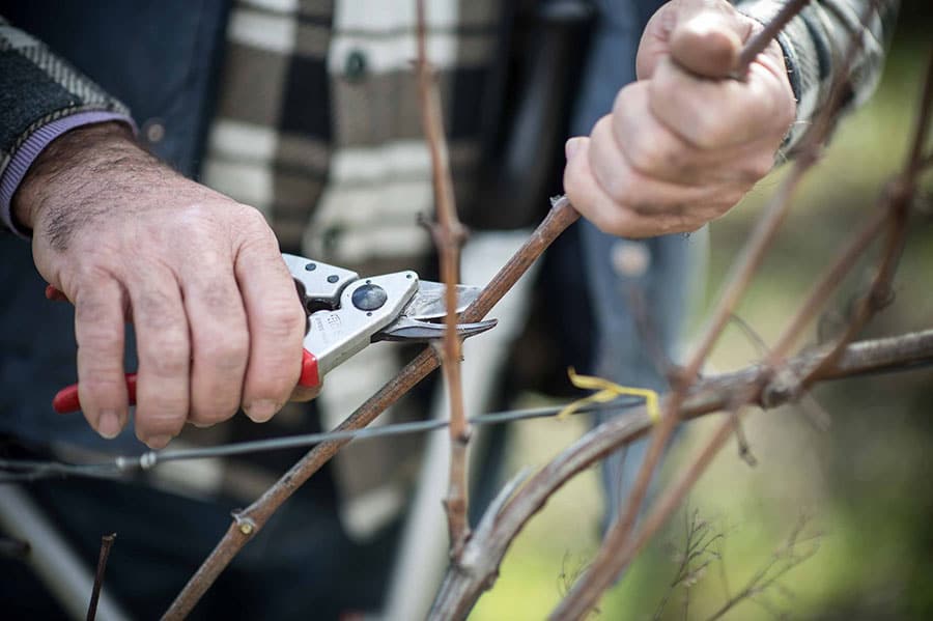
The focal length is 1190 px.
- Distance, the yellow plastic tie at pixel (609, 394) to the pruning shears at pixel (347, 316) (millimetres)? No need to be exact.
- It comes to 136 millimeters.
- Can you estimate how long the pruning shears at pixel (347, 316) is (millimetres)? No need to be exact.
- Maybe 201 millimeters.
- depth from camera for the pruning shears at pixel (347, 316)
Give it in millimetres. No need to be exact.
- Close to 536 millimeters.
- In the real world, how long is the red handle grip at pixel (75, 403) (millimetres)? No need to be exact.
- About 114 millimeters, I think.
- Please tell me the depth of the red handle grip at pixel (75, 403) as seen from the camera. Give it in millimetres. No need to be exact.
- Around 517 millimeters.
